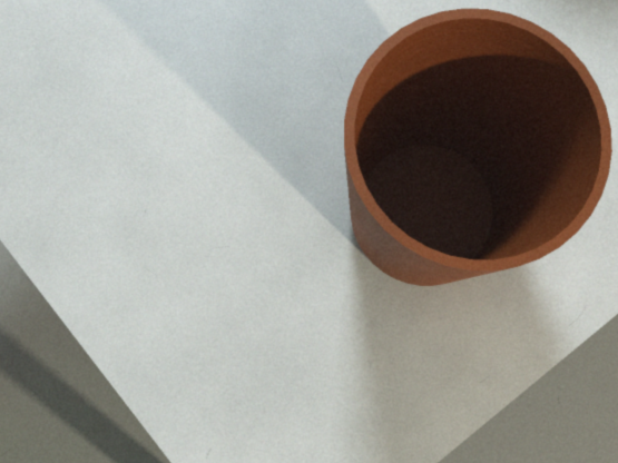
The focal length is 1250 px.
What's the distance from my viewpoint to the cup at (472,147)? A rough figure will do. Don't use digits. Four hundred thirty millimetres.
what is distance of the point at (519,383) to the camera
A rough figure will do. Don't use digits. Four hundred twenty-nine millimetres.
How far is the point at (552,323) from where the picture was taken? A rough figure will do. Don't use digits. Four hundred thirty-four millimetres.
Could you tell me how far apart the point at (151,301) and the cup at (472,147) really are? A rough figure will do. Don't use digits. One hundred twenty-two millimetres.
What distance separates the point at (186,422) from the camera? A rough figure will do. Don't use digits. Four hundred nineteen millimetres.
